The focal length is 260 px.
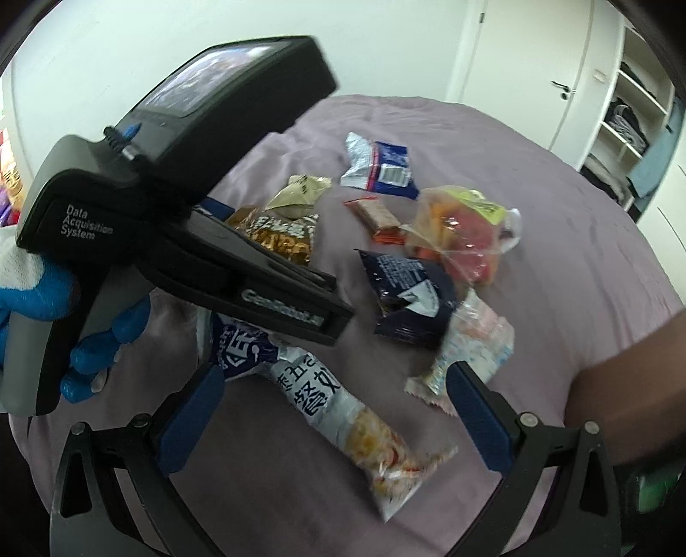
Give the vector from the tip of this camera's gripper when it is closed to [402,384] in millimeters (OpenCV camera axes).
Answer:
(37, 20, 11)

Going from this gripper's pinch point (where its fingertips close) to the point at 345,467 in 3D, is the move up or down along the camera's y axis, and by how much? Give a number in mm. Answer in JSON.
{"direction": "down", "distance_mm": 54}

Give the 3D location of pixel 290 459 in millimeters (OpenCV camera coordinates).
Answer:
(-23, 86, 109)

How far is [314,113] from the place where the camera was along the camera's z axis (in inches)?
16.13

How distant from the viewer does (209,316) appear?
141 mm

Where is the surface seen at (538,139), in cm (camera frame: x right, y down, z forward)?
(145.6, -106.1, 126.0)

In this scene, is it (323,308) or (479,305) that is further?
(479,305)

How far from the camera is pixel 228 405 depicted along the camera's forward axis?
0.12 metres

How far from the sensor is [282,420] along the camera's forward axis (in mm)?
121

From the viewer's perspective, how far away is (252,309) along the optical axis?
0.305 feet

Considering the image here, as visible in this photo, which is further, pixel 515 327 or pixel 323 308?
pixel 515 327

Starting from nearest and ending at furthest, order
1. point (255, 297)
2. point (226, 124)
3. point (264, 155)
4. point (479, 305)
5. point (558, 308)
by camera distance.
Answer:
point (226, 124) → point (255, 297) → point (479, 305) → point (558, 308) → point (264, 155)

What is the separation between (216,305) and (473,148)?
524 millimetres

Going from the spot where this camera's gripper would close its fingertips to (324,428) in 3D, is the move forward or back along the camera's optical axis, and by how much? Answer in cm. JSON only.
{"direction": "back", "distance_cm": 2.1}

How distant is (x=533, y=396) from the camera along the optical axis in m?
0.14

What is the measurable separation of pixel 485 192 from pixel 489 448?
1.083ft

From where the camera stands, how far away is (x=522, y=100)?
1177 mm

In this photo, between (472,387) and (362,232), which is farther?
(362,232)

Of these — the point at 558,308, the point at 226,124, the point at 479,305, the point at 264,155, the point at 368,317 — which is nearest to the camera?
the point at 226,124

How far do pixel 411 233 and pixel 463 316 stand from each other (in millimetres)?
68

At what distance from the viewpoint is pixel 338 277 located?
0.18 m

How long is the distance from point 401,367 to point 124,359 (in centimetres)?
17.2

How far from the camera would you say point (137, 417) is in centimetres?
5.9

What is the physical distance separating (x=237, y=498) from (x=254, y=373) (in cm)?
7.0

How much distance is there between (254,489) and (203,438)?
3.7cm

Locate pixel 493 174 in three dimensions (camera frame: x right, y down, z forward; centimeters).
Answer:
(25.5, -18.3, 34.7)

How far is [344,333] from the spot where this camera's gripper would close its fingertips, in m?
0.03
